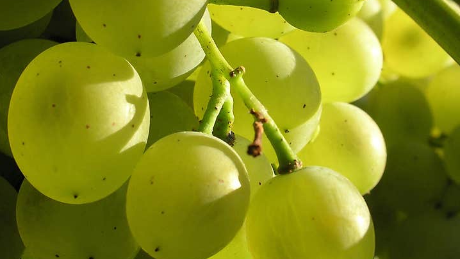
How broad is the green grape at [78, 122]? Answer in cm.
1.5
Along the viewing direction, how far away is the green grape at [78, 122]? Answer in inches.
4.1
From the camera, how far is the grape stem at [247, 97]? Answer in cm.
10.9
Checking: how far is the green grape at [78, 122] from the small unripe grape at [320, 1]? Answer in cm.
3.1
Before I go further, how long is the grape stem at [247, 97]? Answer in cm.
2.0
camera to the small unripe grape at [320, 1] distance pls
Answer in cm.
10.9
